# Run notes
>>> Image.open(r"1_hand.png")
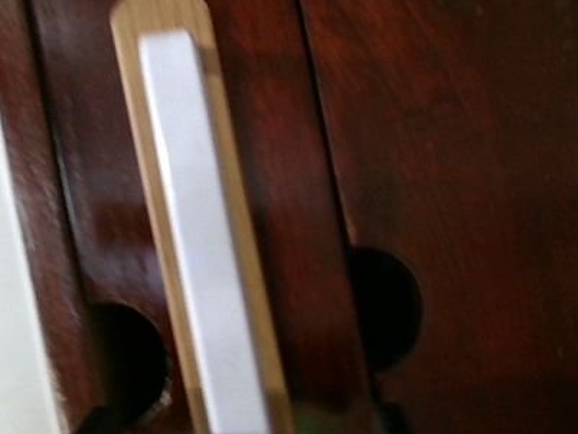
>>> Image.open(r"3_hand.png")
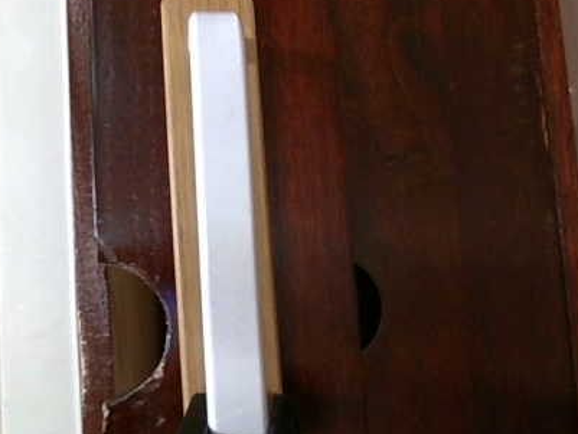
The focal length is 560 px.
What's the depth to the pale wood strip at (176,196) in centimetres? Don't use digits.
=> Sixteen centimetres.
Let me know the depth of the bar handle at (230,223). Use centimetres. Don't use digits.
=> Fifteen centimetres.
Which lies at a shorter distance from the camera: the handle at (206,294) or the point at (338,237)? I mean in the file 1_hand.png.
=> The handle at (206,294).
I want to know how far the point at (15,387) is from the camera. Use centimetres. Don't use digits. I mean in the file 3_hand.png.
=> Twenty-one centimetres.
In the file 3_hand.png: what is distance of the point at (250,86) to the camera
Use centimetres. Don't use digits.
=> Sixteen centimetres.
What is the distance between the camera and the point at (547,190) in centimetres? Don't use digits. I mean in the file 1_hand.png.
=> Eighteen centimetres.
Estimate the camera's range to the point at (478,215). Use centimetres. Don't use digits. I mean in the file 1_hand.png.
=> Eighteen centimetres.
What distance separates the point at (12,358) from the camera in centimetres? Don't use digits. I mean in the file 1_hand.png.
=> Sixteen centimetres.
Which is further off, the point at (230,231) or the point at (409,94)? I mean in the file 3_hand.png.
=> The point at (409,94).
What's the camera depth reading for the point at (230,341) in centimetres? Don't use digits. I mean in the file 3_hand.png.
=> Fourteen centimetres.
